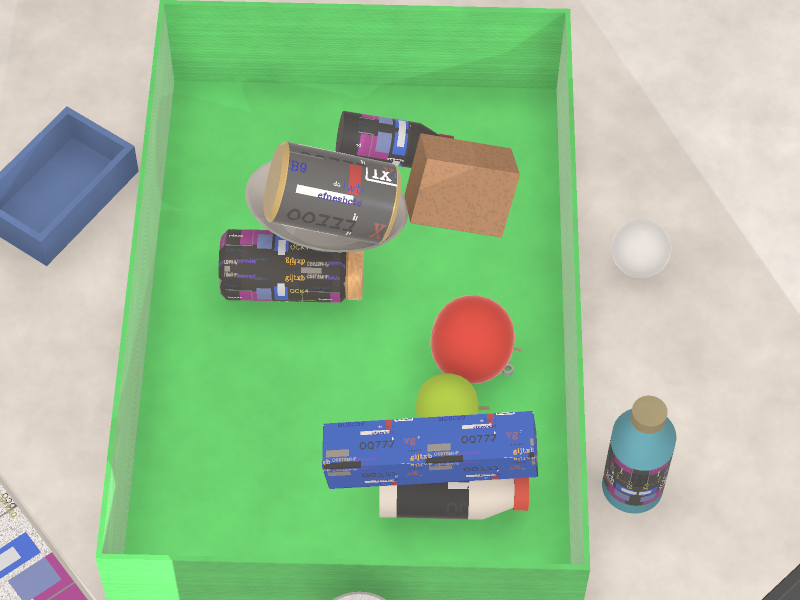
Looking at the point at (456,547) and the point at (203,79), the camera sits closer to the point at (456,547).
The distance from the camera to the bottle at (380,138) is 6 feet.
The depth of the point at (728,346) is 6 feet.
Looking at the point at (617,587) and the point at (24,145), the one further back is the point at (24,145).
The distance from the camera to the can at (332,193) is 6 feet.
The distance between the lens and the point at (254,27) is 6 feet.
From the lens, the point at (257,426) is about 6 feet away.
